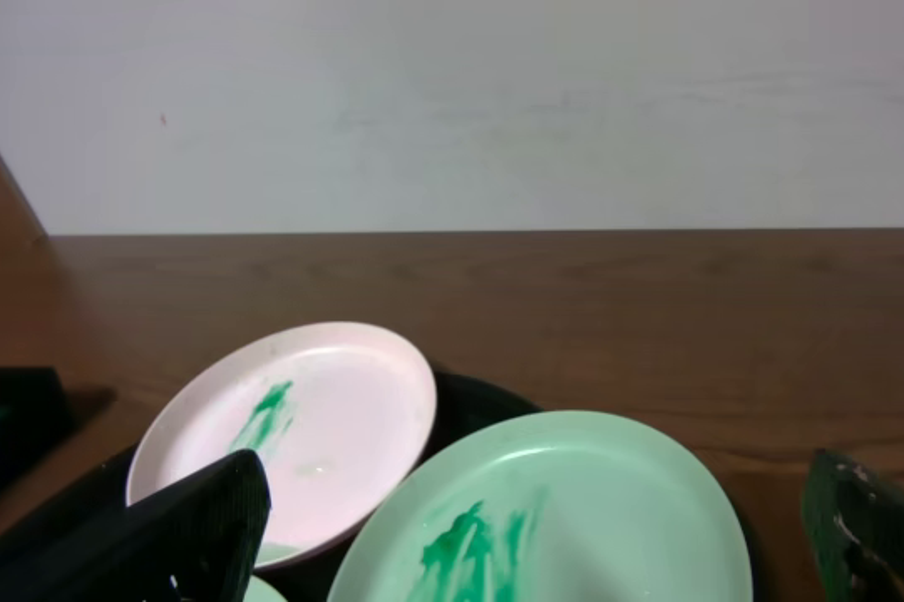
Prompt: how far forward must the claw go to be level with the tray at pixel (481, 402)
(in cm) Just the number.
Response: 24.6

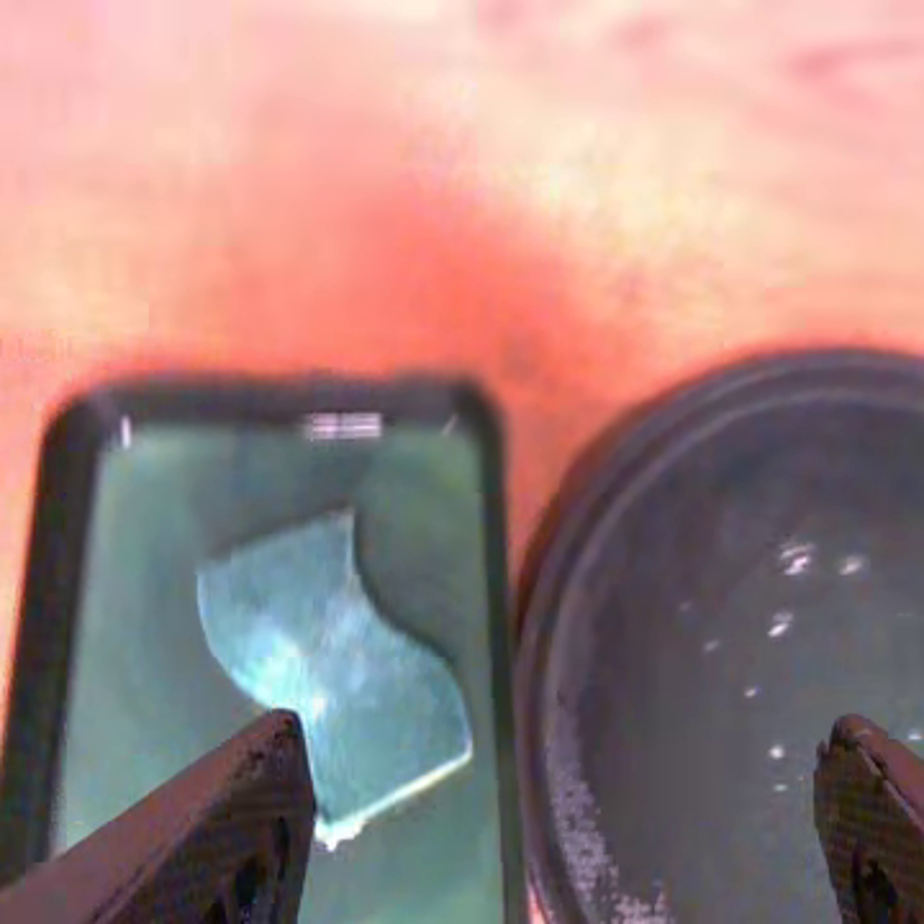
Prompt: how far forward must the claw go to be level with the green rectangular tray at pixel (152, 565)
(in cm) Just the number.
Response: 23.1

